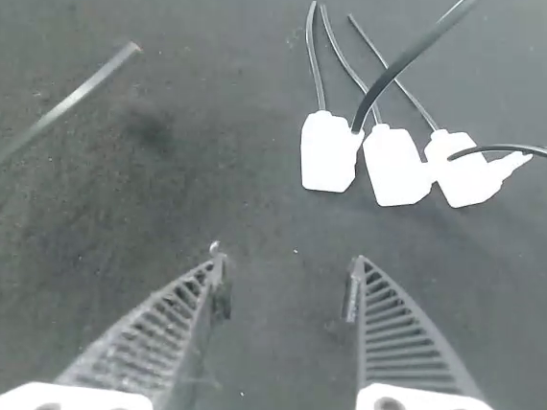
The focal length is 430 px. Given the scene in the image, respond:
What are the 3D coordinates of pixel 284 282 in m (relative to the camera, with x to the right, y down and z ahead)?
(0.006, 0.043, 0.243)

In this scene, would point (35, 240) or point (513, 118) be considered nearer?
point (35, 240)

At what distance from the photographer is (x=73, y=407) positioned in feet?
0.234

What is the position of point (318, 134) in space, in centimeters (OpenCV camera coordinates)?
(2.9, -4.7, 28.7)

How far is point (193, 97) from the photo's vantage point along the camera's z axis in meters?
0.281

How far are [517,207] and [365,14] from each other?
17.9 centimetres

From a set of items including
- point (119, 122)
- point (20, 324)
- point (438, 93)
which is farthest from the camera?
point (438, 93)

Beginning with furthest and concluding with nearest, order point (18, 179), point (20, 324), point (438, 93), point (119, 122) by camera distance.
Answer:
1. point (438, 93)
2. point (119, 122)
3. point (18, 179)
4. point (20, 324)

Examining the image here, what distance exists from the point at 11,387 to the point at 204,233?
0.116 metres

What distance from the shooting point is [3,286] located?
21.6 centimetres

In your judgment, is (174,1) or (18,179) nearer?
(18,179)

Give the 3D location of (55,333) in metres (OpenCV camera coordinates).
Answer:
(-0.106, 0.063, 0.212)

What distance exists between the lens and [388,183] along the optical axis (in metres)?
0.280

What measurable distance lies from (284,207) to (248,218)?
2.4 centimetres

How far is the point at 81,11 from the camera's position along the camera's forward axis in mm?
289

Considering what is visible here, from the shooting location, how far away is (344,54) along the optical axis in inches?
12.62

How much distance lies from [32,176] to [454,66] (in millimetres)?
300

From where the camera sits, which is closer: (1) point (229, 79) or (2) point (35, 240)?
(2) point (35, 240)

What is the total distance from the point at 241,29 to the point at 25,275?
0.212 metres

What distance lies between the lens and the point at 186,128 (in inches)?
10.64

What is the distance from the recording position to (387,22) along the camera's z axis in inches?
13.31

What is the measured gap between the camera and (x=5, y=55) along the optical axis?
26.6 cm

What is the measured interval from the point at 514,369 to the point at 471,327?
1.21 inches
